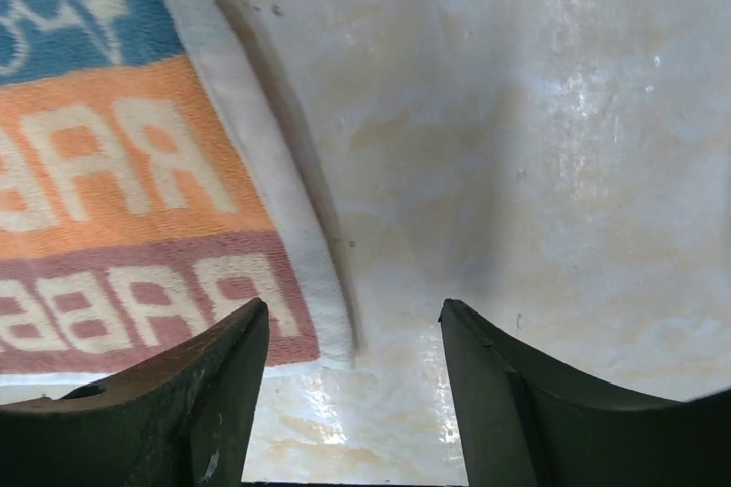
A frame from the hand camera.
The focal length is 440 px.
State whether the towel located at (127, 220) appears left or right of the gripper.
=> left
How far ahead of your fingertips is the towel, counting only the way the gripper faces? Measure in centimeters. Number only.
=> 3.5
